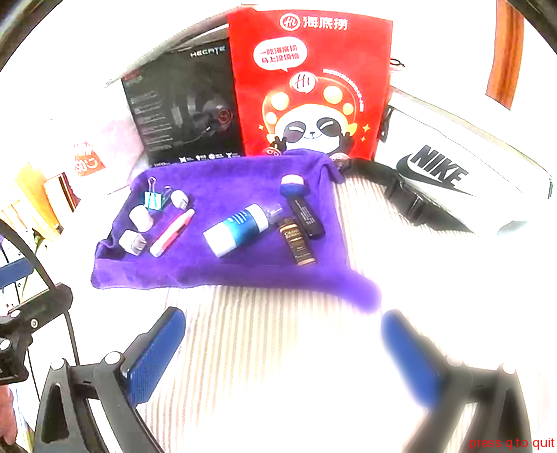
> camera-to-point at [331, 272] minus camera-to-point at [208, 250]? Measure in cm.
around -6.6 cm
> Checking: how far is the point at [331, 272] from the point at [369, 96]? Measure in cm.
around 26.9 cm
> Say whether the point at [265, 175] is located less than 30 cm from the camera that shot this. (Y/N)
N
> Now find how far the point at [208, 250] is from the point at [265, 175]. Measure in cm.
around 15.6 cm
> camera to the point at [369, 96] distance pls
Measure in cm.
around 29.0 cm
